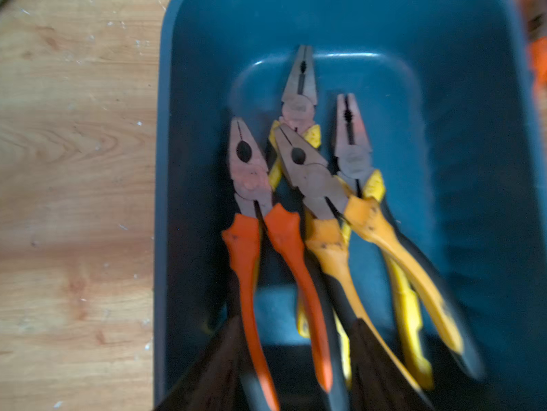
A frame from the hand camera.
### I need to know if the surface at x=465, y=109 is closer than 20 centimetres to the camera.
Yes

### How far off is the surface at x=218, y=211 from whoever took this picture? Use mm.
146 millimetres

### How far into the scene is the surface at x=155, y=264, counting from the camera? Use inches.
3.8 inches

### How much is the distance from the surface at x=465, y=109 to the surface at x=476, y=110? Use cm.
0.7 centimetres

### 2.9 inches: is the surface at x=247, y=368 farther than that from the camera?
Yes

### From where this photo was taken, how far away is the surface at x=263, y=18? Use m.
0.134 metres

